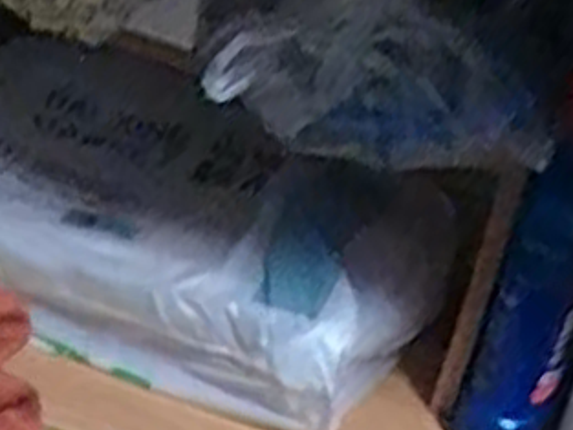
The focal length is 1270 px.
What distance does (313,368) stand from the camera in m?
0.853

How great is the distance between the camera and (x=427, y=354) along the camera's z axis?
0.965 metres

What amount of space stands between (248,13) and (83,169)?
204 mm

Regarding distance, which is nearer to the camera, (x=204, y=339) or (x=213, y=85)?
(x=213, y=85)

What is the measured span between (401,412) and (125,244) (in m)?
0.245

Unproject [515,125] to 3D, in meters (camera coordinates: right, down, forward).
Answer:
(0.145, -0.057, 0.807)

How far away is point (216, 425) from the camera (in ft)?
2.882

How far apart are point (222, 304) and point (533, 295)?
0.212m

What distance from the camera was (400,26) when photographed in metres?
0.810

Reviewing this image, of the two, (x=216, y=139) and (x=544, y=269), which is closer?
(x=544, y=269)

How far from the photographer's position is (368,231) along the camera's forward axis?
0.994 m

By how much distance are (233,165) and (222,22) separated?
16.9cm

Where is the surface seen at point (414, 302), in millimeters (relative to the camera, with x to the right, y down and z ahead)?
(99, 68, 975)

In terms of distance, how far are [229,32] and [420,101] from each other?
6.02 inches

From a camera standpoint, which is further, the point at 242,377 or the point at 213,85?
the point at 242,377

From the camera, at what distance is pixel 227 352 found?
34.38 inches

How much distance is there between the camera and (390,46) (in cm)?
81.3

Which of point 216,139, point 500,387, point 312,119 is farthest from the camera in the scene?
point 216,139

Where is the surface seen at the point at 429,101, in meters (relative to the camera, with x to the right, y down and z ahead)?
(0.088, -0.070, 0.780)

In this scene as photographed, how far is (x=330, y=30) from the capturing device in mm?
779

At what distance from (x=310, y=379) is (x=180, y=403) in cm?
9.8

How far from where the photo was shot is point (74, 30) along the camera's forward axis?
0.847 meters

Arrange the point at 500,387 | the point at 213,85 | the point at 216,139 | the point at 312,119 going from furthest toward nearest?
1. the point at 216,139
2. the point at 500,387
3. the point at 312,119
4. the point at 213,85
